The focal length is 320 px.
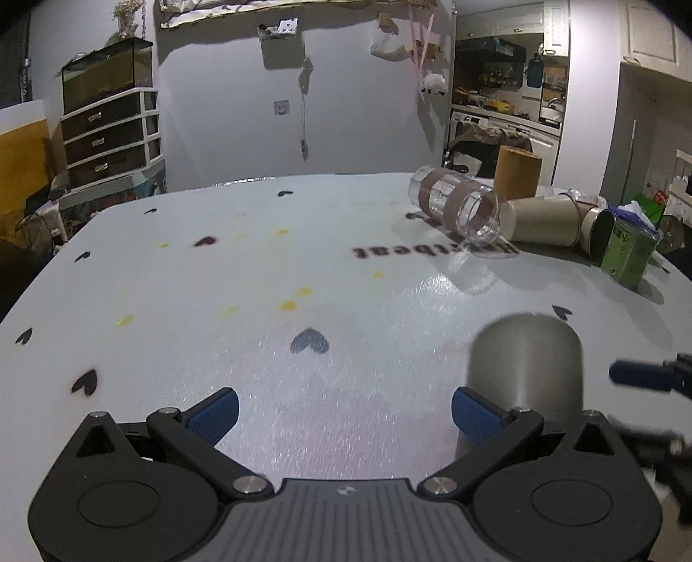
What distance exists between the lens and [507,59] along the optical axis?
6.840 feet

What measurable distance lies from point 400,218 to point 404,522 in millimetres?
430

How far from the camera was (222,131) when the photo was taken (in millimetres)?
995

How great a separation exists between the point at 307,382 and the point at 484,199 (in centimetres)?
33.1

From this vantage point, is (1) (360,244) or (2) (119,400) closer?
(2) (119,400)

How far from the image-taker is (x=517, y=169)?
381 mm

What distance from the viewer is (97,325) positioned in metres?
0.25

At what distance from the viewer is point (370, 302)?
0.28m

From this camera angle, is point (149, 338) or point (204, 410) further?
point (149, 338)

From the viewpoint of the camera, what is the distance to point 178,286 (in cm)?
30.0

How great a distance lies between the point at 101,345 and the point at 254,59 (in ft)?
3.69

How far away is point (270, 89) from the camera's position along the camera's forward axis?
36.76 inches

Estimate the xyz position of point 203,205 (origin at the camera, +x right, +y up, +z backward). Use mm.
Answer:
(-243, 189, -490)

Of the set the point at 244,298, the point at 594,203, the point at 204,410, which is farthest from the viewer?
the point at 594,203

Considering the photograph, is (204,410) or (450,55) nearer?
(204,410)

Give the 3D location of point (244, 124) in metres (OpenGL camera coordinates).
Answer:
(-0.373, 0.705, -1.000)

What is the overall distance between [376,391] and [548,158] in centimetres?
231.2

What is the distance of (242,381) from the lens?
0.694ft

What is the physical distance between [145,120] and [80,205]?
0.35 m

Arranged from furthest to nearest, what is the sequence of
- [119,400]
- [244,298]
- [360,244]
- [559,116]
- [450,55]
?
[559,116] > [450,55] > [360,244] > [244,298] > [119,400]

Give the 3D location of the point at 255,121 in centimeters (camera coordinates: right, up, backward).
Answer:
(-33.0, 71.5, -100.2)

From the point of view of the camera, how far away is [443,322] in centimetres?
26.5

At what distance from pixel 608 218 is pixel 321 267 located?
1.369ft
